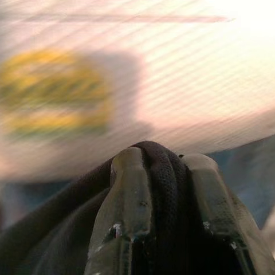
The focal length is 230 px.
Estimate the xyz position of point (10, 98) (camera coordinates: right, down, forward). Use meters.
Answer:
(-0.084, -0.026, 0.155)

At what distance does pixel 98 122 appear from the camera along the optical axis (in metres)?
0.191

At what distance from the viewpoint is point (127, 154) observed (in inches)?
3.53

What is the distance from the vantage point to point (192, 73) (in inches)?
7.33

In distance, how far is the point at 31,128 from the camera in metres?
0.177

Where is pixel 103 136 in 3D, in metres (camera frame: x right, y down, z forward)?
(-0.029, -0.001, 0.205)

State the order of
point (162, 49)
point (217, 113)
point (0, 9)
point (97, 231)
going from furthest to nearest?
point (217, 113), point (162, 49), point (0, 9), point (97, 231)

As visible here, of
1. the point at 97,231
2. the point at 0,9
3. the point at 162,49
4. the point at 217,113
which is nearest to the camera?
the point at 97,231

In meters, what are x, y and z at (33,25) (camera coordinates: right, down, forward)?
(-0.057, -0.062, 0.128)

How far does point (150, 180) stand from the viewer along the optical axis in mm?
73

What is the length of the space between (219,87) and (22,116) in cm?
16.3

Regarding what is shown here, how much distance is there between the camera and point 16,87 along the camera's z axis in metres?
0.151

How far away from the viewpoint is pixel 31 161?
20.9 centimetres

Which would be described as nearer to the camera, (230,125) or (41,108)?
(41,108)

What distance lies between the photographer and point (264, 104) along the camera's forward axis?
9.85 inches

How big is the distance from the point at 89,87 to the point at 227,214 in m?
0.131

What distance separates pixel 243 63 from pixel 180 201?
16.7 centimetres

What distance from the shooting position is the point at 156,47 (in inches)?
6.27

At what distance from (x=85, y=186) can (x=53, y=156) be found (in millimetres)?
100

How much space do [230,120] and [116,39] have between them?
0.159 metres

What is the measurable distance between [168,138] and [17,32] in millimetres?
158

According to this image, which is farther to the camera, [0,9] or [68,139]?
[68,139]
